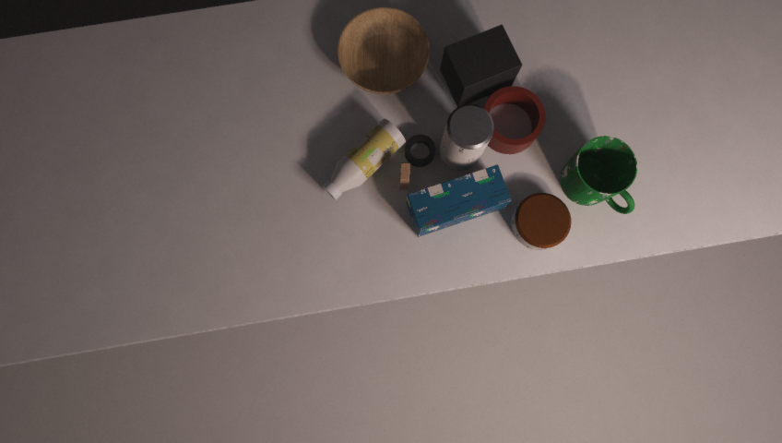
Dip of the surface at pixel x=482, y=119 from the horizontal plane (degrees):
0
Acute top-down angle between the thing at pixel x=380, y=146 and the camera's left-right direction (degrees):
45
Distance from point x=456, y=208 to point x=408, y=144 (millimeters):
136
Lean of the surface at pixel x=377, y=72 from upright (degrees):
90
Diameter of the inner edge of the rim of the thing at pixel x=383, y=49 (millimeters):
141
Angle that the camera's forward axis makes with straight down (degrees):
10
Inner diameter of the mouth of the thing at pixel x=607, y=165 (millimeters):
83
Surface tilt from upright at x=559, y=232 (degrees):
89
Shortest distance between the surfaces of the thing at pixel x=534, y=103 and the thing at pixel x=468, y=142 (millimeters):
9
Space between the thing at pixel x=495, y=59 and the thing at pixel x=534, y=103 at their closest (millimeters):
12
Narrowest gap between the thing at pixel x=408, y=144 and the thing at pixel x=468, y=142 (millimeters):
8
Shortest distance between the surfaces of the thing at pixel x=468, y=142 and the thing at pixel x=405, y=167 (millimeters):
57
